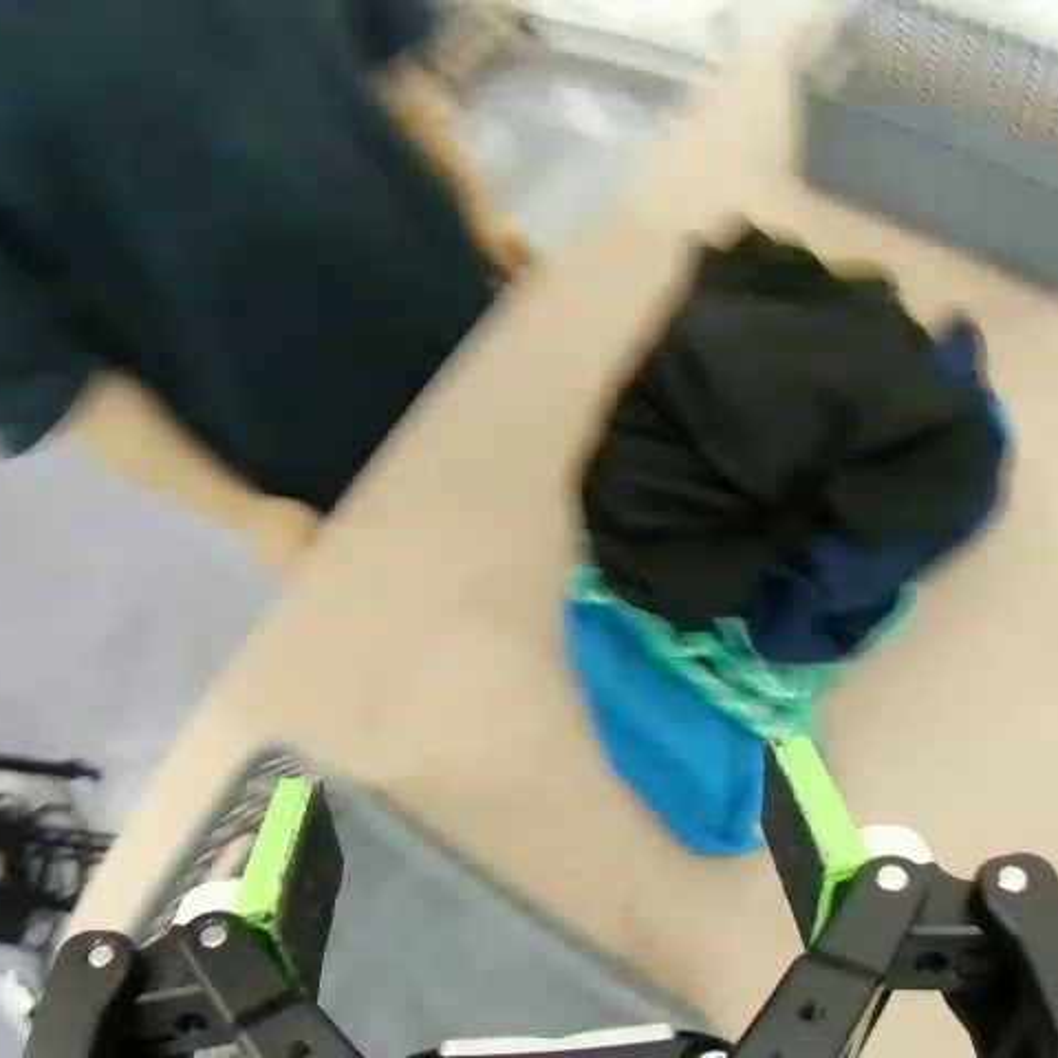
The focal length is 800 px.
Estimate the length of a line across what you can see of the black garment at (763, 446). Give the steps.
Real span: about 16.4 cm
Opposite edges: (638, 373), (914, 535)
Apparent span = sqrt((914 - 638)^2 + (535 - 373)^2) = 320 px
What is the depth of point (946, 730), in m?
0.449
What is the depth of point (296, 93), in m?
0.477
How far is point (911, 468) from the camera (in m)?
0.366
